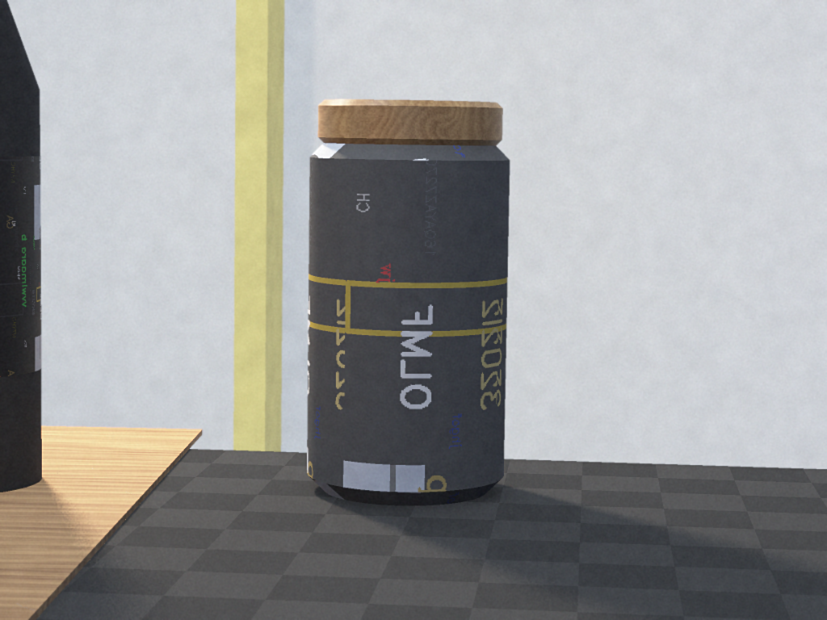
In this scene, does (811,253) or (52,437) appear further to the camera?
(811,253)

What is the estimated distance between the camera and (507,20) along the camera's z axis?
3795 mm

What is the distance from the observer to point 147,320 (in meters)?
4.141

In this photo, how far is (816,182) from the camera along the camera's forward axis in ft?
11.842

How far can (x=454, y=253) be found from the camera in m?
0.615

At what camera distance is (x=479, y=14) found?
3814 millimetres

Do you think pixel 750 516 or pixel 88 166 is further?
pixel 88 166

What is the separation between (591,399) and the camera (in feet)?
12.481

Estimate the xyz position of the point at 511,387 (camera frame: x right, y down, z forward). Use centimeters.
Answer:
(20.7, 16.3, 386.1)

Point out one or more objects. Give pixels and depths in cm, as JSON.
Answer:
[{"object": "jar", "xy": [407, 301], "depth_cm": 61.3}]

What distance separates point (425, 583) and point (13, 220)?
0.205 m

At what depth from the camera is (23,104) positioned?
2.047 feet

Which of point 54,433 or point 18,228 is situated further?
point 54,433

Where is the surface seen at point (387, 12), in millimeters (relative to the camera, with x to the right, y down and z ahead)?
(-56, -632, 3883)

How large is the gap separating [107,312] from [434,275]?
362.9cm

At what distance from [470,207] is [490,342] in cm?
4.8

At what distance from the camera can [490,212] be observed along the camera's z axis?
624 mm

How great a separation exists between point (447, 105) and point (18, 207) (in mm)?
151
